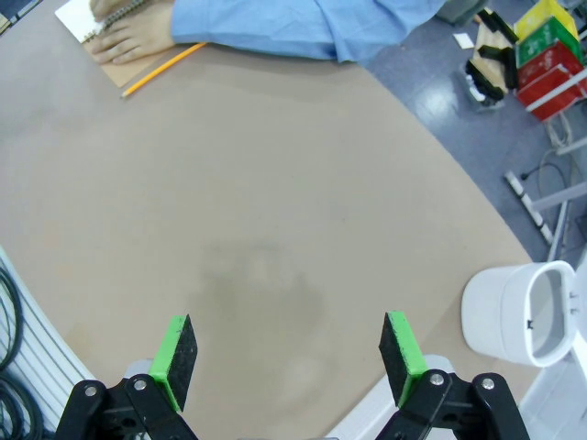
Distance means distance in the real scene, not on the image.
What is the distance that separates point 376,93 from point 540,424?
2.124 feet

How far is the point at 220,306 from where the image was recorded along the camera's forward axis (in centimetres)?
39.7

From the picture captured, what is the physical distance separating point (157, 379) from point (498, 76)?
2.18m

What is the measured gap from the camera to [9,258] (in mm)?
357

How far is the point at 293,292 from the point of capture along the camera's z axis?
412mm

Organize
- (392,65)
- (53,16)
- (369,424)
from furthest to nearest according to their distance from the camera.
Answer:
(392,65) > (53,16) > (369,424)

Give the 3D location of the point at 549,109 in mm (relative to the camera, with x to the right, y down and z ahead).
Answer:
(1621, -749, 1560)

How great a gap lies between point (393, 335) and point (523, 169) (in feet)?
6.53

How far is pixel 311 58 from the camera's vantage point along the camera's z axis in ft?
1.53

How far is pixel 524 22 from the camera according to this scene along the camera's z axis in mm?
1674

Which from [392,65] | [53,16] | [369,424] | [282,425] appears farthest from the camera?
[392,65]

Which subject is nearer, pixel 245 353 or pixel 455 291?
pixel 245 353

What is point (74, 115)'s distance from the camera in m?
0.40

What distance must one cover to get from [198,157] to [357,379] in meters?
0.36

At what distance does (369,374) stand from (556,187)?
2.01m

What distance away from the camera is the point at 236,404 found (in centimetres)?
38.0

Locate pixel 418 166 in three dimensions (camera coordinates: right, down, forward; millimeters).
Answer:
(186, -91, 466)

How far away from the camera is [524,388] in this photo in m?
0.44

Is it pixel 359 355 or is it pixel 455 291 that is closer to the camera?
pixel 359 355

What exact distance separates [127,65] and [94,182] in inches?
7.47

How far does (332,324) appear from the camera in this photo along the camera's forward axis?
1.356ft

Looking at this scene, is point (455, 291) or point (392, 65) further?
point (392, 65)

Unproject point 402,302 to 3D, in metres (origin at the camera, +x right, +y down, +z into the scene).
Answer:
(0.148, 0.102, 0.431)
